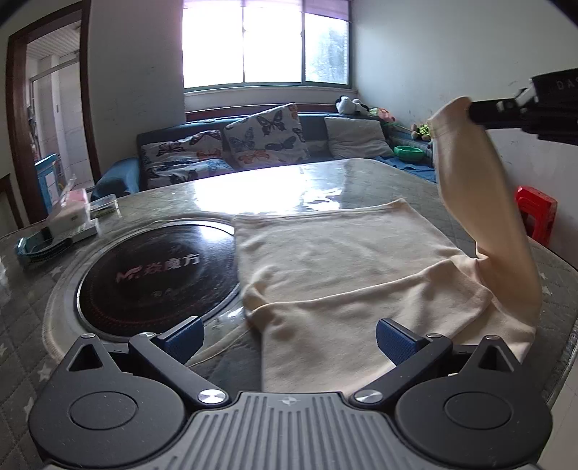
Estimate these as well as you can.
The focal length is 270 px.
Judging from the image, how far is the spot at pixel (128, 357) from the bench at (289, 188)?
1) 46.3 centimetres
2) 75.7 centimetres
Answer:
1
Estimate the distance between the camera and the spot at pixel (241, 44).
1) 447.8 centimetres
2) 104.6 centimetres
3) 216.4 centimetres
4) 926.3 centimetres
Answer:
3
Compute the depth of the bench at (289, 188) in camera coordinates.
1) 23.2 centimetres
2) 50.9 centimetres
3) 10.6 centimetres
Answer:
2
how far is the black round cooktop at (155, 275) from the spot at pixel (241, 44) in real life
1) 296.1 centimetres
2) 156.9 centimetres
Answer:
1
Which is closer to the camera if you compare the spot at pixel (343, 426) and the black round cooktop at (155, 275)?
1) the spot at pixel (343, 426)
2) the black round cooktop at (155, 275)
Answer:
1
ok so the spot at pixel (128, 357) and the spot at pixel (313, 116), which one is further away from the camera in this shot
1) the spot at pixel (128, 357)
2) the spot at pixel (313, 116)
Answer:
2
Compute the depth of the spot at pixel (344, 287) in camera coordinates.
1) 25.4 centimetres
2) 86.0 centimetres
3) 13.8 centimetres
4) 46.7 centimetres
Answer:
1
